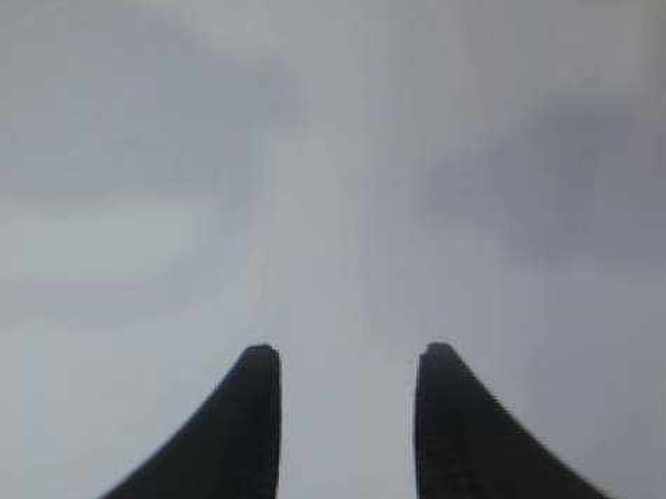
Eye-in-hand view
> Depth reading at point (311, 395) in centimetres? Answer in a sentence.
That's 27.4 centimeters.
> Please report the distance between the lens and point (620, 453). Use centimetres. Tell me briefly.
About 29.2 centimeters from the camera.
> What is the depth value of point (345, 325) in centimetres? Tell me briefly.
Around 27.3 centimeters.
